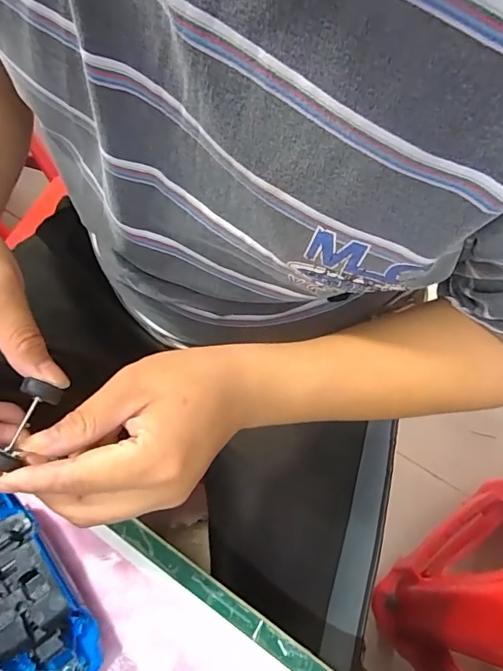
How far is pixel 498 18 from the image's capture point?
0.16 meters

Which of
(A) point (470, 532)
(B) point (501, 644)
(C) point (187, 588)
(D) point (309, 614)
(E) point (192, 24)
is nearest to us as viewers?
(E) point (192, 24)

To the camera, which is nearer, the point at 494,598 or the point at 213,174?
the point at 213,174

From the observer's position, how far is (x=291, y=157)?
0.22 metres

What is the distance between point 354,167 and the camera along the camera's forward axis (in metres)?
0.21

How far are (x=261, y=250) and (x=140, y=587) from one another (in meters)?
0.23

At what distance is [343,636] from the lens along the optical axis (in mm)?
370

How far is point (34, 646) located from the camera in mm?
250

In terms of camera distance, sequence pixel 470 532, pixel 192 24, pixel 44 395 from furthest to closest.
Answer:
pixel 470 532 > pixel 44 395 > pixel 192 24

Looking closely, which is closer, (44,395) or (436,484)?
(44,395)

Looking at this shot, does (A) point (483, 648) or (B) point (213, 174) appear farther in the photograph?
(A) point (483, 648)

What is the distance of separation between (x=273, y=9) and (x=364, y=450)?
33.5 centimetres

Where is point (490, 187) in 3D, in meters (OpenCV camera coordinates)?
(0.100, -0.061, 0.196)

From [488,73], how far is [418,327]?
164 millimetres

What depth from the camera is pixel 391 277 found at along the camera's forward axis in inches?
10.20

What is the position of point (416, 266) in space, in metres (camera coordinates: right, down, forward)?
(0.088, -0.036, 0.245)

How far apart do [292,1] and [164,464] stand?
0.20 meters

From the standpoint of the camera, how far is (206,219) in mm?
285

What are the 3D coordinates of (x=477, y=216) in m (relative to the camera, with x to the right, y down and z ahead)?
(0.101, -0.052, 0.208)

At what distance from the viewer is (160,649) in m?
0.27

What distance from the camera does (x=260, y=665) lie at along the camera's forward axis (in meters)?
0.27

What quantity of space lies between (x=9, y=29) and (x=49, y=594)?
1.033ft

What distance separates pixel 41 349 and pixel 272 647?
23.4 centimetres
